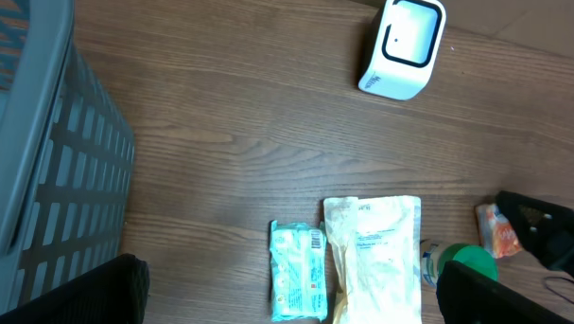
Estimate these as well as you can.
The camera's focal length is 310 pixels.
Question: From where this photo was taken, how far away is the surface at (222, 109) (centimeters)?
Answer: 43.5 cm.

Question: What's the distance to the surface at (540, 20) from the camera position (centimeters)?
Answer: 47.4 cm.

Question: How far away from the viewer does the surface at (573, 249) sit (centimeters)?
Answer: 32.7 cm.

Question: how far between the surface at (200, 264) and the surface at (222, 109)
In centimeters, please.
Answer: 21.2 cm.

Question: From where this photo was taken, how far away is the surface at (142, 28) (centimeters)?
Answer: 43.6 cm.

